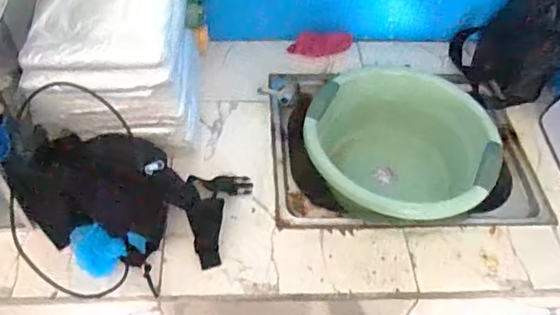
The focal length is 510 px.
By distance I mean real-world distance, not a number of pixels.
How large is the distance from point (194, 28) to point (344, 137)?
0.40 meters

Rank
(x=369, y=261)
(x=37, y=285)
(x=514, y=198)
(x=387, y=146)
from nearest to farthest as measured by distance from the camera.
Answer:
(x=37, y=285) < (x=369, y=261) < (x=514, y=198) < (x=387, y=146)

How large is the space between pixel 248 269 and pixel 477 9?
2.507 ft

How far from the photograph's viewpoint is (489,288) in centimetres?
83.6

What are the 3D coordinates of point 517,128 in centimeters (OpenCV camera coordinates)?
(47.2, -5.9, 103.6)

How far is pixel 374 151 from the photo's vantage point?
1095mm

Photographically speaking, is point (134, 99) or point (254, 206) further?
point (254, 206)

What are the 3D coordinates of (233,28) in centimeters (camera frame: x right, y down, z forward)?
(-10.3, -28.4, 109.2)

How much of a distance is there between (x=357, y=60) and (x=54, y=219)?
0.68 meters

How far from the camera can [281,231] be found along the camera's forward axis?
2.806ft

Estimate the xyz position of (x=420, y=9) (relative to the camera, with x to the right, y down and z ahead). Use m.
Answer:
(0.313, -0.332, 1.128)

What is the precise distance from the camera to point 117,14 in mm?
783

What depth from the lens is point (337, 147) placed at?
1.13 metres

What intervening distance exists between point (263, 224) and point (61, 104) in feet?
1.26

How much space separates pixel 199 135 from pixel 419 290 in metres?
0.46

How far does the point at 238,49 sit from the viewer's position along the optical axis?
109.2 cm

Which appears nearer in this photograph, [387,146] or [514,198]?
[514,198]

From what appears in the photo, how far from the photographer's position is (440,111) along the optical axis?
100.6cm

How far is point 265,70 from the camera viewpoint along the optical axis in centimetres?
105.9

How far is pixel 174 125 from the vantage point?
85.4 cm

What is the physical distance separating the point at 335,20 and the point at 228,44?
25.5cm

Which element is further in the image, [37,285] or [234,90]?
[234,90]

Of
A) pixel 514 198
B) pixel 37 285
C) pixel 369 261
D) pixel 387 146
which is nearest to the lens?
pixel 37 285
